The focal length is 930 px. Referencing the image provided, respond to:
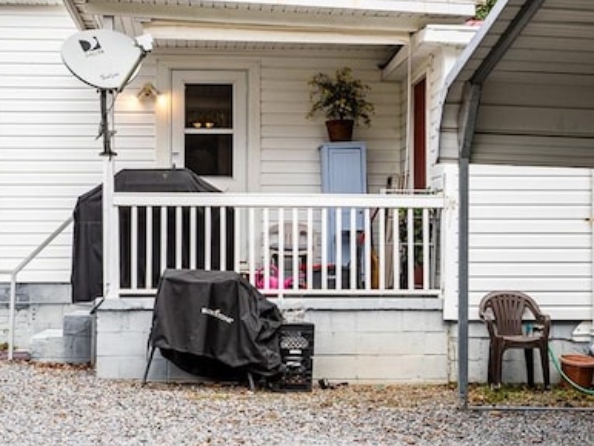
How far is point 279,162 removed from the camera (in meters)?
10.5

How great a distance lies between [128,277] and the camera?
871 cm

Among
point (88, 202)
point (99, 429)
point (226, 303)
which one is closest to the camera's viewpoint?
point (99, 429)

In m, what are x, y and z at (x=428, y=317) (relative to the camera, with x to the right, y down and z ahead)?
(1.17, 0.84, 8.31)

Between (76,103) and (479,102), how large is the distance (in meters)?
5.13

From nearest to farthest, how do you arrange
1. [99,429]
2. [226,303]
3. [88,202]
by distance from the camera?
[99,429] → [226,303] → [88,202]

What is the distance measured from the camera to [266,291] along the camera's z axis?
831 centimetres

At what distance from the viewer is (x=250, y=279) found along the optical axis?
8.42 metres

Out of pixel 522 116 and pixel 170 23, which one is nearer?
pixel 522 116

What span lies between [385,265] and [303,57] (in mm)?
2826

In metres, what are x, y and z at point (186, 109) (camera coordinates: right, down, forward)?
(-1.25, -1.28, 10.52)

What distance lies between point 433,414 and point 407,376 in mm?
1398

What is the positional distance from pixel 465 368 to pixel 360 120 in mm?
4228

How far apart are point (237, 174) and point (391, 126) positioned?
1.85 m

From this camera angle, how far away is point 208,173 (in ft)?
34.7

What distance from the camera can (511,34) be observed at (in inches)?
230

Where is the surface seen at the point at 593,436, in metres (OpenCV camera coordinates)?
(1.96, 1.41, 6.26)

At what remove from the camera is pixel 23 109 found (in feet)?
33.2

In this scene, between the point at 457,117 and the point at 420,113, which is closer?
the point at 457,117

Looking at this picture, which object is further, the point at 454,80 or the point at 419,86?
the point at 419,86

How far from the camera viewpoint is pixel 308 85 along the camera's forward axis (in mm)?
10548

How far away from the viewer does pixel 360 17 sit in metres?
8.83

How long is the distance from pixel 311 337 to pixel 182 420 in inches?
65.4
